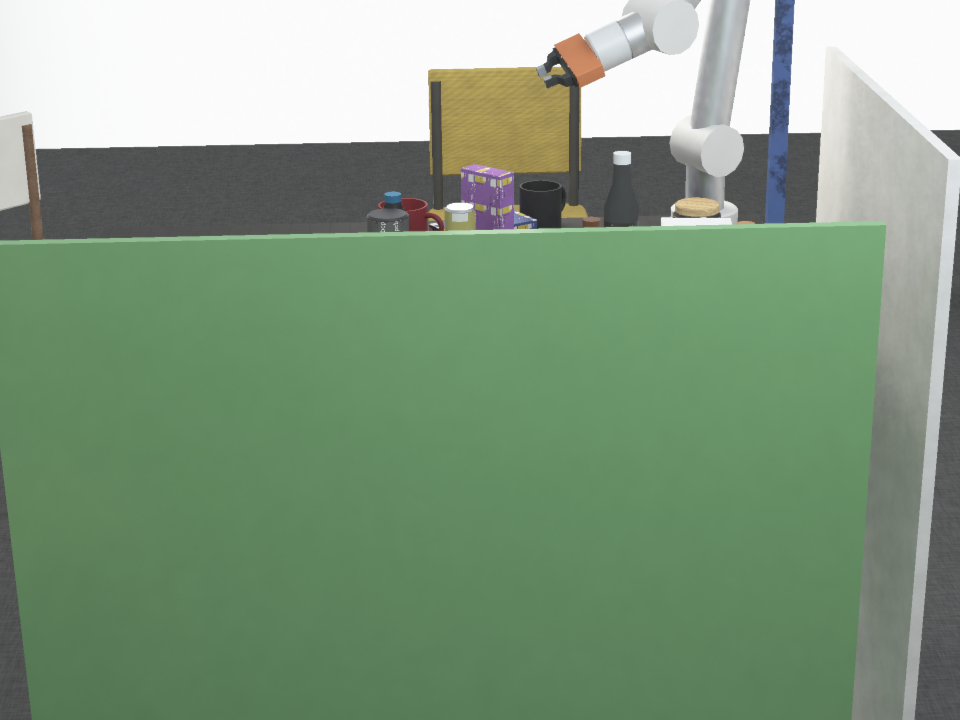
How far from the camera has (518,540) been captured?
2761 mm

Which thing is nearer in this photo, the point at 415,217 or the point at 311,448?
the point at 311,448

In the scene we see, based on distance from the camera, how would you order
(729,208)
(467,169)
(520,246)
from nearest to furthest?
(520,246)
(467,169)
(729,208)

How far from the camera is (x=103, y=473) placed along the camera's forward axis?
106.19 inches

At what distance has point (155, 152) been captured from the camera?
24.767 ft

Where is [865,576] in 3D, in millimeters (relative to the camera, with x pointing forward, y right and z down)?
(3236, 687, 386)

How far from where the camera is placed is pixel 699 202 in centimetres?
326.9

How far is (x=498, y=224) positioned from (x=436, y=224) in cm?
20.1

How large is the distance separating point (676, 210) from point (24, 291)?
1.22m

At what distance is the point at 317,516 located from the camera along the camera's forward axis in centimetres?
273.5

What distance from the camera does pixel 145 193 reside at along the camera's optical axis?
6.96 m

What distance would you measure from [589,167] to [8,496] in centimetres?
477.5

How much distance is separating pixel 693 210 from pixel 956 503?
4.793ft

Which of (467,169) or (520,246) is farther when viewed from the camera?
(467,169)

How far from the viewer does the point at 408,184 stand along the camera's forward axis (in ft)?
23.08

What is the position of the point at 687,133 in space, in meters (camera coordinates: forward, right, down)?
(3.409, 0.390, -0.426)

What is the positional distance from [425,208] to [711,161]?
0.54 meters

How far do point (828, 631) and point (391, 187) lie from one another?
4.39 meters

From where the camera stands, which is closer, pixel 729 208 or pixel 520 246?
pixel 520 246

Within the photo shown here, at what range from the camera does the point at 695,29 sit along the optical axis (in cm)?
319.9

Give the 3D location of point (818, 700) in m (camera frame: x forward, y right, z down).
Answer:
(2.882, 0.538, 0.541)

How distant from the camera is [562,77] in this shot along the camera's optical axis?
318.3 centimetres

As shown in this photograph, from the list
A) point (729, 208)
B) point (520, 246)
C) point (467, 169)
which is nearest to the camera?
point (520, 246)
